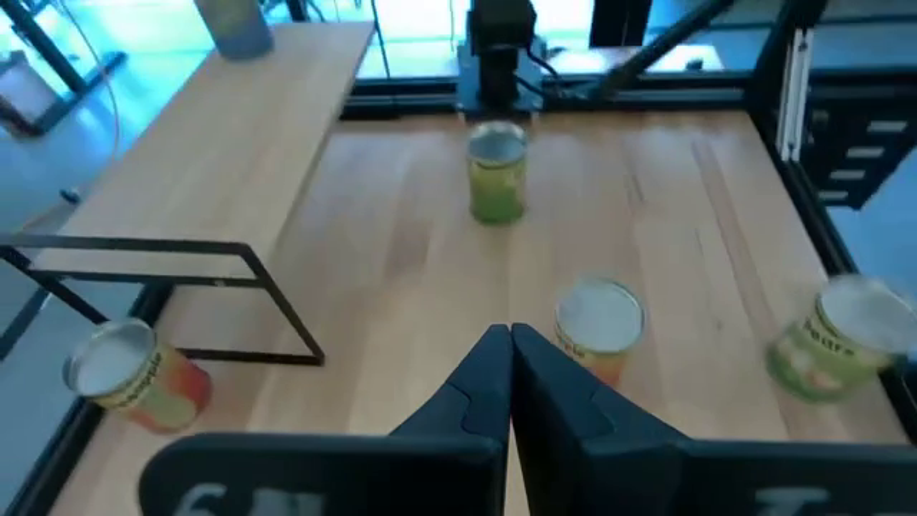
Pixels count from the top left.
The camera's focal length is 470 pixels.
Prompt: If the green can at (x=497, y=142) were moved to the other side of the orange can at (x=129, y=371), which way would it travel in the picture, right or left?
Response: Left

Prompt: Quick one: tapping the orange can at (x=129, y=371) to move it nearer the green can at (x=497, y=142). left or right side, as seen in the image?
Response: Left

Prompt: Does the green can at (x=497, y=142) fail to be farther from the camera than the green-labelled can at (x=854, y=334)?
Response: No

